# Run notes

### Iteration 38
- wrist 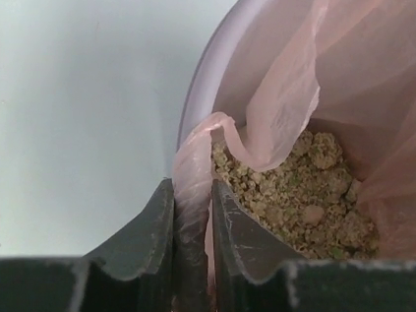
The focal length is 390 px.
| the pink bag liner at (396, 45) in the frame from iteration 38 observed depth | 199 mm |

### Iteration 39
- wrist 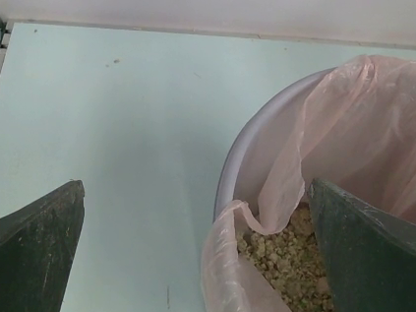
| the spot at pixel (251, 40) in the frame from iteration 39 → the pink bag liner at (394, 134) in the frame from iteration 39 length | 352 mm |

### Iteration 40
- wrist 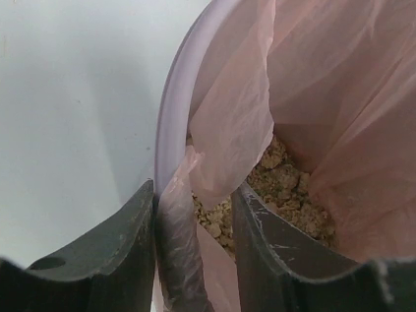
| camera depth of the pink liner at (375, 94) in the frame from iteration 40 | 202 mm |
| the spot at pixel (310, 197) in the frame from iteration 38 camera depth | 325 mm |
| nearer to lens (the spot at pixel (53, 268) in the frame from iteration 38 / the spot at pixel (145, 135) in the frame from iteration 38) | The spot at pixel (53, 268) in the frame from iteration 38 |
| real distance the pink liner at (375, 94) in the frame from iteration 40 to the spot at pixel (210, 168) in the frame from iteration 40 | 118 mm |
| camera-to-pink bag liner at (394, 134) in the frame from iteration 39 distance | 265 mm |
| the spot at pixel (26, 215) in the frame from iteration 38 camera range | 339 mm |
